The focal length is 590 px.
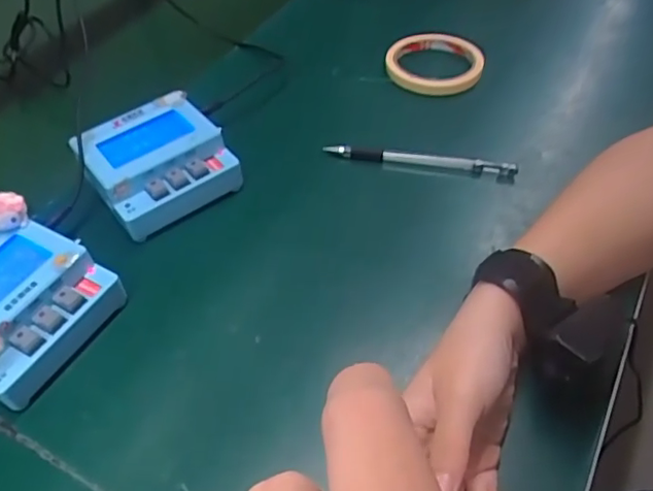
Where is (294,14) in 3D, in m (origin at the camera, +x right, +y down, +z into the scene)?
(-0.038, -0.271, 0.694)

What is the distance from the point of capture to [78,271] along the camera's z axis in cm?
39.4

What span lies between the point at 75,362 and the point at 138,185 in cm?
13.6

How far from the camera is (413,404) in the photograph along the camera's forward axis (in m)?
0.312

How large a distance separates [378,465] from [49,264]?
34.6 cm

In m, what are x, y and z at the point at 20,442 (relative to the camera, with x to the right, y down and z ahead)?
(-0.186, 0.119, 0.357)

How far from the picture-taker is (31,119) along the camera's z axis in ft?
2.019

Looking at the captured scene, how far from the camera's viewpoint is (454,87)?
1.841ft

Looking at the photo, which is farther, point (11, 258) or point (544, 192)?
point (544, 192)

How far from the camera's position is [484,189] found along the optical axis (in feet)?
1.596

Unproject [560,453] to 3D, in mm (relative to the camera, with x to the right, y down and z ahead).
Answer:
(136, 120, 341)

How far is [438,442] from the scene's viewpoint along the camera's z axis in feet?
0.957

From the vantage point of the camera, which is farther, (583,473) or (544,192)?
(544,192)

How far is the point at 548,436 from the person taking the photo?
0.345 metres

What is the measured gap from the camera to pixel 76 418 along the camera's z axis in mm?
366

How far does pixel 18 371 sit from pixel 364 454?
0.323 metres

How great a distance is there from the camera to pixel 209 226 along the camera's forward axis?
48.6 cm

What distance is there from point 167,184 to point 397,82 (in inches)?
9.95

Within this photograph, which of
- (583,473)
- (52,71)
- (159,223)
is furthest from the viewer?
(52,71)

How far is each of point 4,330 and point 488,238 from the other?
0.363 metres

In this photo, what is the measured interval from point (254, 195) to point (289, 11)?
297 mm

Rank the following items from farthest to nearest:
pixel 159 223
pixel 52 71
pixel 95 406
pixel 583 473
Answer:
pixel 52 71 → pixel 159 223 → pixel 95 406 → pixel 583 473

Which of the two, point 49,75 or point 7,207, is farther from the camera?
point 49,75
